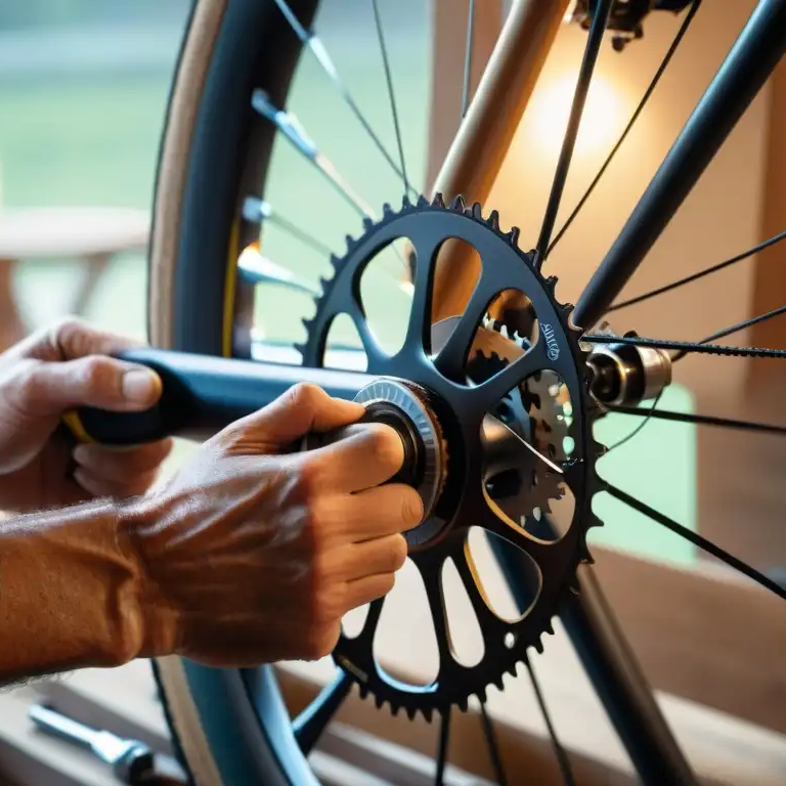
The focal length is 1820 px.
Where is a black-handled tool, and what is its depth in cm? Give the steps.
Pixel: (260, 387)
Opposite edges: (72, 411), (439, 428)
Size in the image = √((439 − 72)² + (428 − 411)²) = 367 px
Real size ≈ 15.3 cm
Distance from the camera = focal length × real size / size in the image = 1820 × 15.3 / 367 = 75.9 cm
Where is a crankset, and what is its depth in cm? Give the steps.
Pixel: (442, 432)
Opposite edges: (317, 302), (572, 586)
Size in the image = √((572 − 317)² + (586 − 302)²) = 382 px
Real size ≈ 14.6 cm
Distance from the camera = focal length × real size / size in the image = 1820 × 14.6 / 382 = 69.6 cm
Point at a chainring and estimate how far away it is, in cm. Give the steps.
Pixel: (467, 442)
Opposite edges: (454, 204), (483, 698)
Size in the image = √((483 − 454)² + (698 − 204)²) = 495 px
Real size ≈ 18.7 cm
Distance from the camera = focal length × real size / size in the image = 1820 × 18.7 / 495 = 68.8 cm
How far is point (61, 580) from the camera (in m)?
0.639
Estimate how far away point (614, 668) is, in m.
0.816
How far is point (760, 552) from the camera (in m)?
0.984
